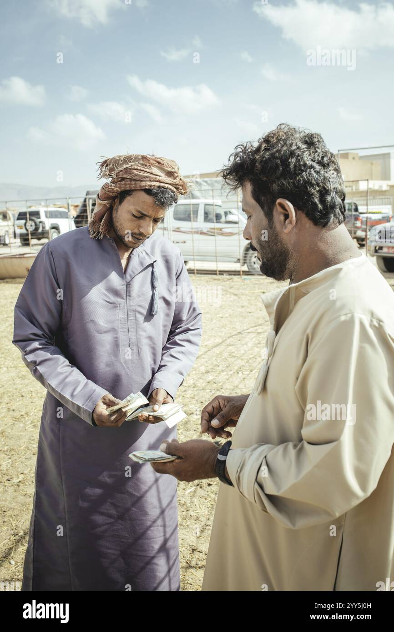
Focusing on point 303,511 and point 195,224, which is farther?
point 195,224

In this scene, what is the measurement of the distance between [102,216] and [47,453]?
1.16 m

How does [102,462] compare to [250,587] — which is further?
[102,462]

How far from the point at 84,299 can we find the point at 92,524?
1042mm

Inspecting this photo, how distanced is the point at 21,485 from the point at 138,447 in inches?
80.9

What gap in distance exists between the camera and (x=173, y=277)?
8.16 ft

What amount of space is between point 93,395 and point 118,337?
0.31 meters

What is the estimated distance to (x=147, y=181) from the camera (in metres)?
2.21

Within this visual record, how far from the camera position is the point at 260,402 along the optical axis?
4.98 feet

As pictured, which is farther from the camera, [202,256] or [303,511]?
[202,256]

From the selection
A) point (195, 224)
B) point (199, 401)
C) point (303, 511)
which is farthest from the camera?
point (195, 224)

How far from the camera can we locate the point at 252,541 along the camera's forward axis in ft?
5.14

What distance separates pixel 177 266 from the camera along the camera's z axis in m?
2.54

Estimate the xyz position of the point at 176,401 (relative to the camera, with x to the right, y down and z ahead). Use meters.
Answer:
(-0.23, 0.97, 5.36)

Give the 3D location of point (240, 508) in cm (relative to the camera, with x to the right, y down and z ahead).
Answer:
(15, 65, 161)

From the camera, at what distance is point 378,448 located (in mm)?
1197

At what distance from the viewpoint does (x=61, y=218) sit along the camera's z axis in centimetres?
2598

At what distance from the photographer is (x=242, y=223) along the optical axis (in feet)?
45.9

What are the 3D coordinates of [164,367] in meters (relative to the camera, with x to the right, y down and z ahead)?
(-0.16, 0.26, 2.37)

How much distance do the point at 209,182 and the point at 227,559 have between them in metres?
17.4

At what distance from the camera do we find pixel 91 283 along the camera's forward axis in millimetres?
2197

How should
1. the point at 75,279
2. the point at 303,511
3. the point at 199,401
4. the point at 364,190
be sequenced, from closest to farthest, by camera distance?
the point at 303,511 < the point at 75,279 < the point at 199,401 < the point at 364,190

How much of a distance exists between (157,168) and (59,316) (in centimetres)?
84
